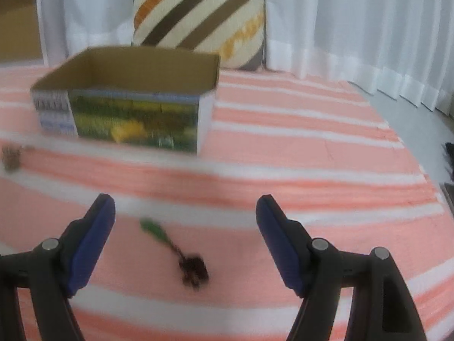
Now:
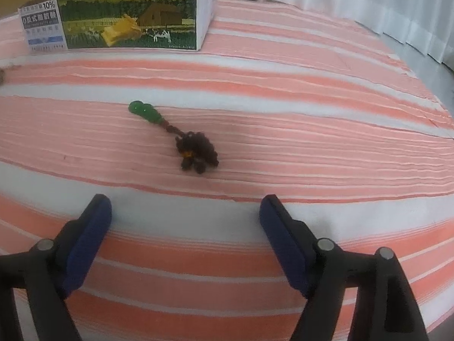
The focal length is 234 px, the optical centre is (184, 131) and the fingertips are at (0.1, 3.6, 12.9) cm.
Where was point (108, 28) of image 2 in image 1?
[117, 128]
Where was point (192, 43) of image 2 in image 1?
[193, 149]
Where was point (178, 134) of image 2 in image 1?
[180, 255]
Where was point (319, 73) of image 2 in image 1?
[306, 174]
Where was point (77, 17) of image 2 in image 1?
[88, 113]
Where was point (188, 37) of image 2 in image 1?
[189, 144]
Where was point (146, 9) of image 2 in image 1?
[152, 117]
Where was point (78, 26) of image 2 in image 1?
[88, 120]
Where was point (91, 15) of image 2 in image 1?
[101, 113]
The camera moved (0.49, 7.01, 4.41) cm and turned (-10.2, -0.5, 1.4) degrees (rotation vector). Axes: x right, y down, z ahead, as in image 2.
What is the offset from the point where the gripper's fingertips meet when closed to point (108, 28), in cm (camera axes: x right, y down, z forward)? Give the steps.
Same point in image 1: (117, 128)
Lens distortion: too large to triangulate
Depth ≈ 25.7 cm
Right of the camera ≈ -9.3 cm
Down from the camera ≈ -12.6 cm
From the fingertips = (right, down, depth) − fingertips = (-9.3, -12.6, 25.7) − (0.1, 3.6, 12.9) = (-9.4, -16.2, 12.8) cm
Between the fingers? no
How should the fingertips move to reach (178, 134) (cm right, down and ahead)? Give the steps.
Same point in image 1: (180, 255)
Lens distortion: too large to triangulate
Depth ≈ 15.9 cm
Right of the camera = (x − centre x) × depth ÷ focal length = (178 − 184) × 15.9 ÷ 234 = -0.4 cm
Down from the camera = (y − centre y) × depth ÷ focal length = (134 − 131) × 15.9 ÷ 234 = 0.2 cm
From the fingertips = (right, down, depth) − fingertips = (-0.4, 0.2, 15.9) − (0.1, 3.6, 12.9) = (-0.5, -3.4, 3.0) cm
Between the fingers? no
